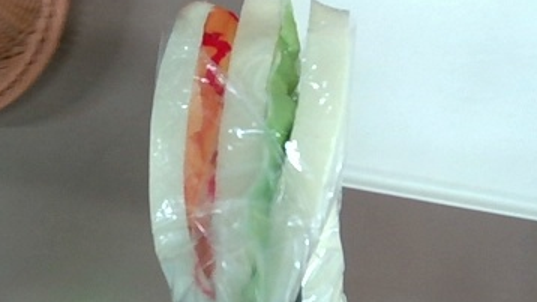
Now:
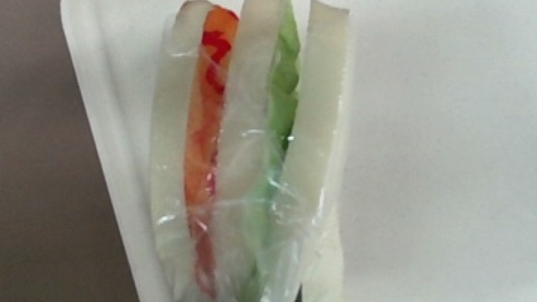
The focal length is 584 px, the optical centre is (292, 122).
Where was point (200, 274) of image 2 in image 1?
moved
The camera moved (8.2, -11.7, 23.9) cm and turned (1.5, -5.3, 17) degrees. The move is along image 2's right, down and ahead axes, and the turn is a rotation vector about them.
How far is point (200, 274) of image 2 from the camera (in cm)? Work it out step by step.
In image 1: it moved, so can't triangulate
Depth by eye ≈ 12.3 cm
